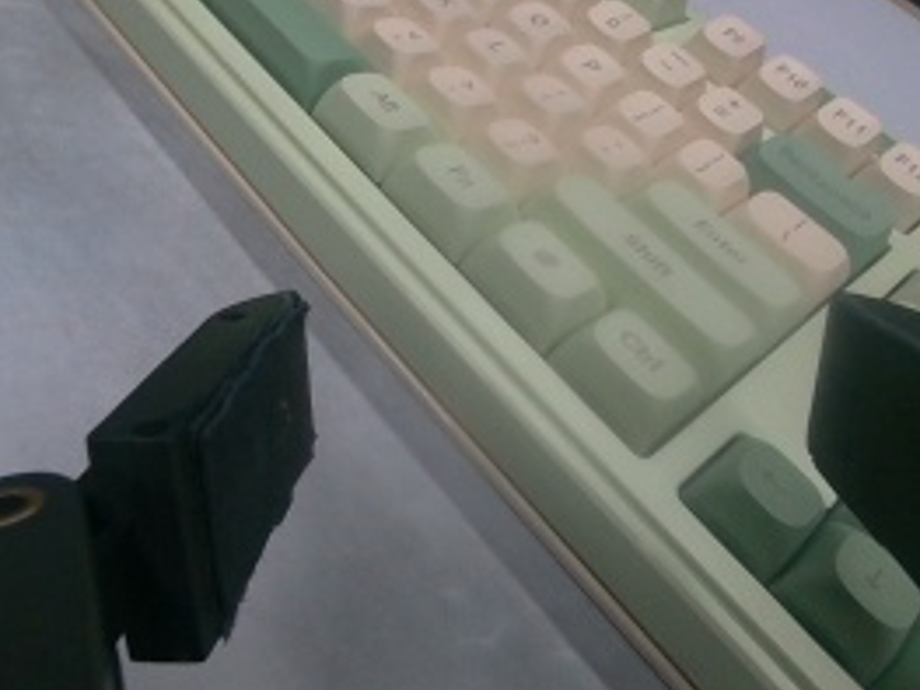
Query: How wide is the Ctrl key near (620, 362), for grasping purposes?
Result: 2 cm.
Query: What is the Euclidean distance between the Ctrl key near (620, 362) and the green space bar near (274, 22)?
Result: 10 cm.
